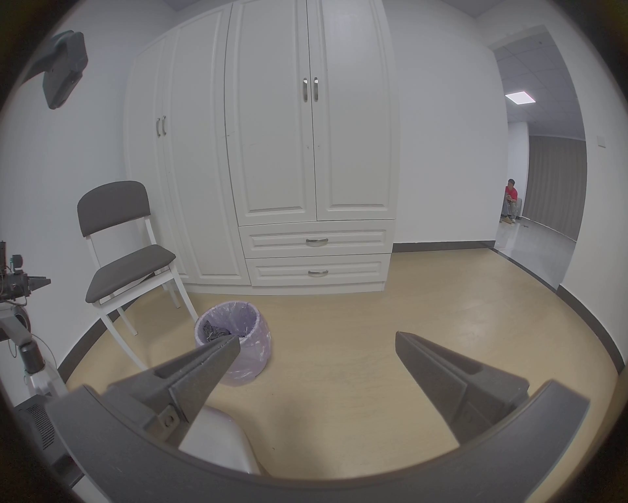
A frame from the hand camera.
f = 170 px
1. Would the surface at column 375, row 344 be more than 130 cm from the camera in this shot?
no
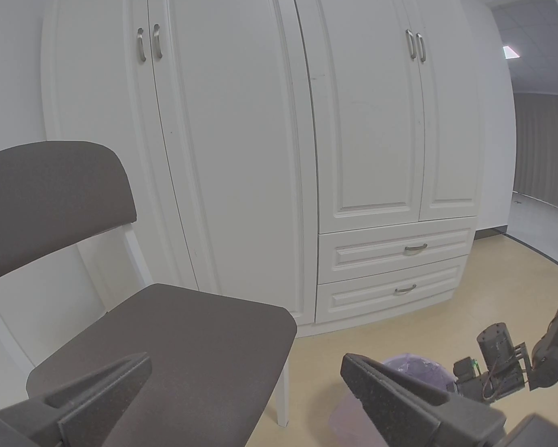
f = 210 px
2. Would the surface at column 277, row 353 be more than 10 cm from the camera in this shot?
yes
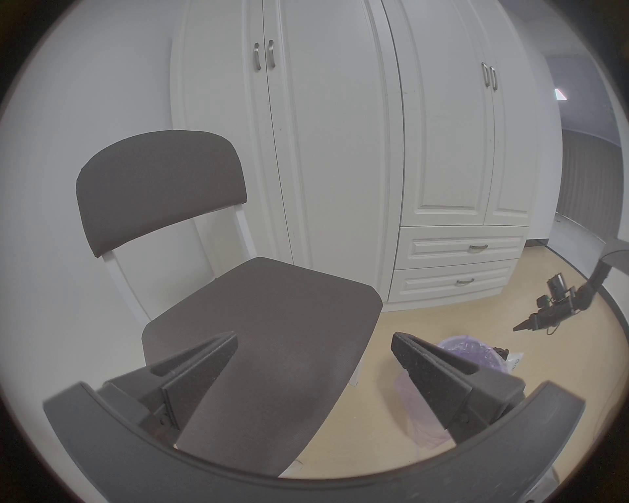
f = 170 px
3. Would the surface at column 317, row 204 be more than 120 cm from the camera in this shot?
no
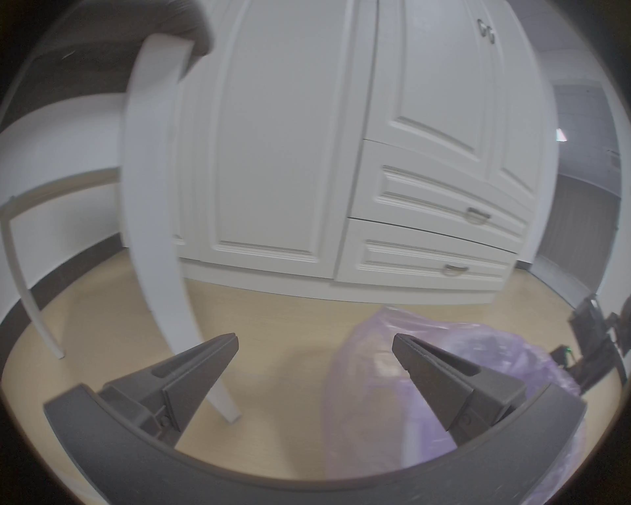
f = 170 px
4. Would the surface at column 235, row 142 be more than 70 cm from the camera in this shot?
no
